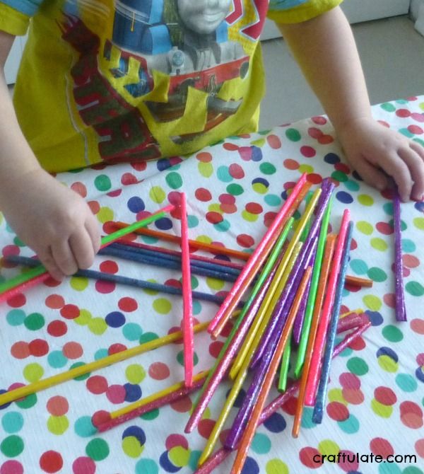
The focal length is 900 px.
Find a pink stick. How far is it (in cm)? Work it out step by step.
Pixel: (326, 314)
Opposite edges: (307, 405), (347, 209)
Apparent size = √((347 − 307)² + (405 − 209)²) = 200 px
Actual size ≈ 16.0 cm
Distance = focal length × actual size ÷ apparent size = 900 × 16.0 ÷ 200 = 72.0 cm
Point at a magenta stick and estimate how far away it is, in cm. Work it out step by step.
Pixel: (254, 259)
Opposite edges: (212, 332), (305, 173)
Apparent size = √((305 − 212)² + (332 − 173)²) = 184 px
Actual size ≈ 15.5 cm
Distance = focal length × actual size ÷ apparent size = 900 × 15.5 ÷ 184 = 75.8 cm
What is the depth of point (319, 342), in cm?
71.8
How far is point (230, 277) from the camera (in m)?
0.765
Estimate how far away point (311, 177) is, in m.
0.871
